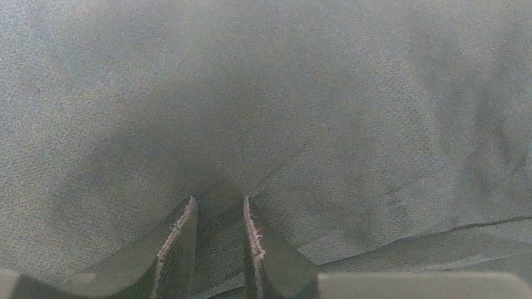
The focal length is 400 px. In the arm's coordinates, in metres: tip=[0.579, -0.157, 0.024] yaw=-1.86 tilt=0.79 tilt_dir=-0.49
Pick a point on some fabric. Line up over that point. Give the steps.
Fabric: pixel (347, 72)
Where the gripper would land: (215, 201)
Offset right in the picture ≈ 0.051 m
Offset up in the picture ≈ 0.050 m
Picture right, in the arm's axes = (cos(yaw), sin(yaw)) = (cos(-1.86), sin(-1.86)) = (-0.285, -0.958)
Picture up, in the arm's axes = (-sin(yaw), cos(yaw)) = (0.958, -0.285)
Move = offset right · picture right + offset up · picture up = 0.051 · (-0.285, -0.958) + 0.050 · (0.958, -0.285) = (0.033, -0.063) m
New position = tip + move = (0.579, -0.157) + (0.033, -0.063) = (0.612, -0.220) m
Length of the move = √(0.033² + (-0.063)²) = 0.071 m
Lined up before the move (within 0.02 m)? 0.071 ≥ 0.02, so no
